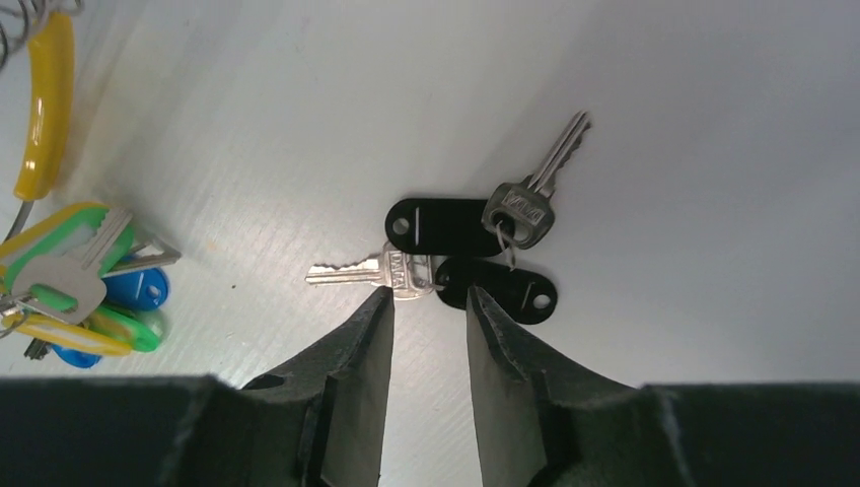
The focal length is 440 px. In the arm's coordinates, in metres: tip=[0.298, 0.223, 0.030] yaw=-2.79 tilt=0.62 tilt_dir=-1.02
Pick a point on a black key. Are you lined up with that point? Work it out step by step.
Black key: pixel (520, 289)
Spot straight below the gripper: (436, 271)
Offset right in the picture: about 0.033 m
Offset up in the picture: about -0.006 m
Picture right, in the arm's axes = (cos(yaw), sin(yaw)) = (cos(-2.79), sin(-2.79)) = (-0.939, -0.344)
Picture up, in the arm's axes = (-sin(yaw), cos(yaw)) = (0.344, -0.939)
Move = offset right * picture right + offset up * picture up = 0.033 * (-0.939, -0.344) + (-0.006) * (0.344, -0.939) = (-0.033, -0.006) m
Goal = tip + move = (0.298, 0.223) + (-0.033, -0.006) = (0.265, 0.217) m
Distance to move = sqrt((-0.033)^2 + (-0.006)^2) = 0.034 m
Lined up (within 0.02 m)? 0.034 >= 0.02, so no
